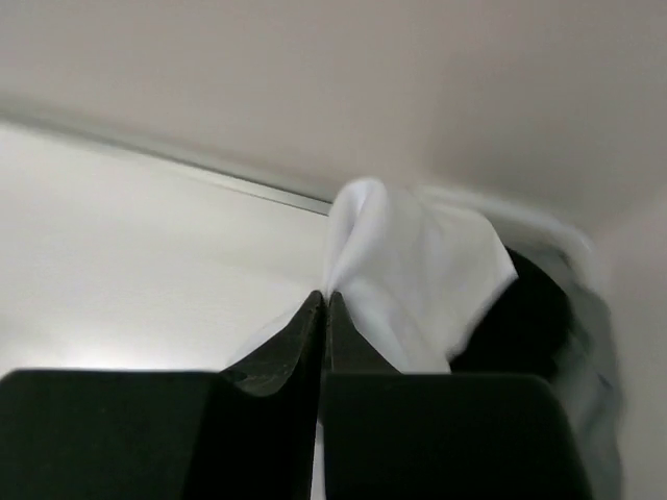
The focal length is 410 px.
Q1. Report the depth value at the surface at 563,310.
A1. 49.4 centimeters.

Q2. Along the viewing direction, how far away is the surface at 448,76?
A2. 36.8 centimeters.

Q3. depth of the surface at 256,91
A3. 45.7 centimeters.

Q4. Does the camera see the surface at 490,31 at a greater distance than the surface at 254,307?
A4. Nope.

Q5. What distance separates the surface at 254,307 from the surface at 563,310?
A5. 39.8 centimeters.

